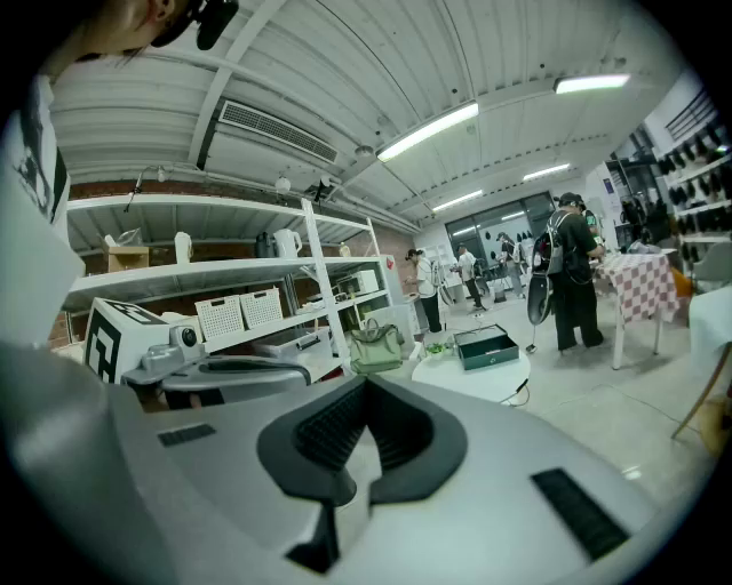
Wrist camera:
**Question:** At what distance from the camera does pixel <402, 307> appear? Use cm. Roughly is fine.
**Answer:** 145 centimeters

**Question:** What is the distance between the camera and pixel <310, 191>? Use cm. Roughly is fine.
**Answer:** 211 centimeters

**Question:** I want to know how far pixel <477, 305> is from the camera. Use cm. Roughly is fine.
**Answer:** 346 centimeters

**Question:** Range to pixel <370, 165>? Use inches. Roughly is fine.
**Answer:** 79 inches

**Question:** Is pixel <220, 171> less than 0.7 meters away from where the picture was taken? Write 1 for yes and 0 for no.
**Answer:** 0

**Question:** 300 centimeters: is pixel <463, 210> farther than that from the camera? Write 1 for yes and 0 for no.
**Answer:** 1

